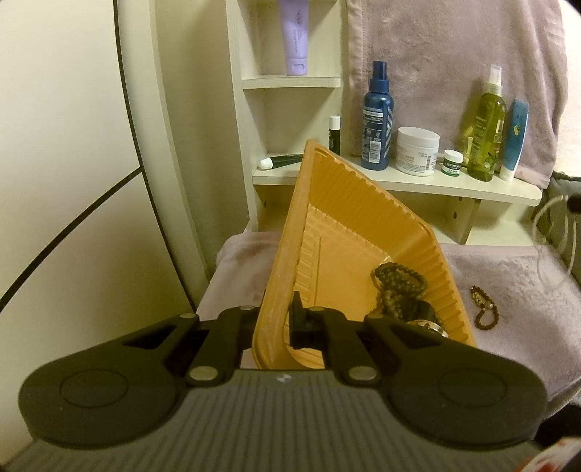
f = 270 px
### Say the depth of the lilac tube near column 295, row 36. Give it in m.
0.272

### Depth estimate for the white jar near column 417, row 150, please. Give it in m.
0.326

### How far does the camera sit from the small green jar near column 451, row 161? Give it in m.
0.340

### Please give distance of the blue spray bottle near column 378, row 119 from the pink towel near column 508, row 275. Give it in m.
0.304

